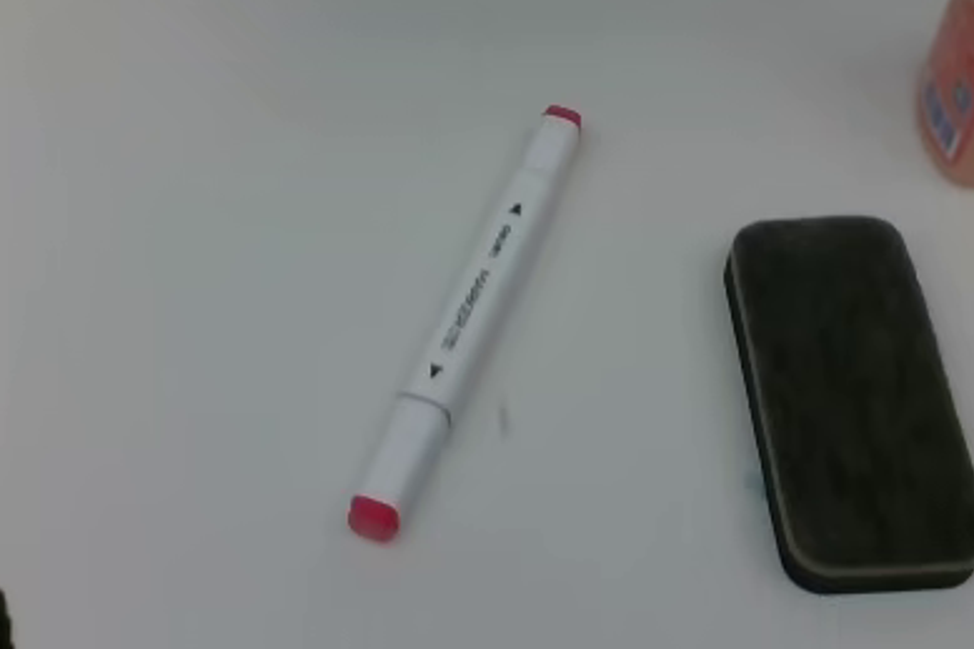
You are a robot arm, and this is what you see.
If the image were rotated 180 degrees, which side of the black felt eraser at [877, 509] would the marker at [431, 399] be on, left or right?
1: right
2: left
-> 1
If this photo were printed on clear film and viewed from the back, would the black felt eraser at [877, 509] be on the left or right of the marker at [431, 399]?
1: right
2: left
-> 2
